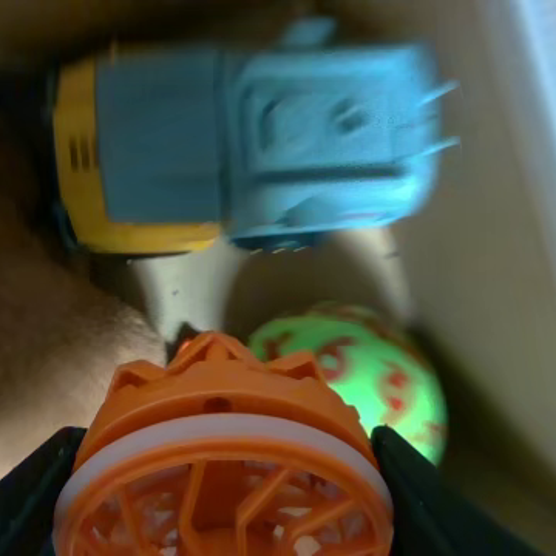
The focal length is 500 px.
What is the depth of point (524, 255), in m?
0.11
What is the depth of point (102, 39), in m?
0.17
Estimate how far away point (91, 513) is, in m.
0.07
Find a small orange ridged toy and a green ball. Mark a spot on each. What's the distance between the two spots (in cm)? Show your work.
Small orange ridged toy: at (224, 470), depth ≈ 7.0 cm
Green ball: at (376, 369), depth ≈ 13.7 cm
Difference in the image plane ≈ 4.2 cm
Depth difference = 13.7 - 7.0 = 6.7 cm
Straight-line distance = √(difference in the image plane² + depth difference²) = √(4.2² + 6.7²) = 7.9 cm
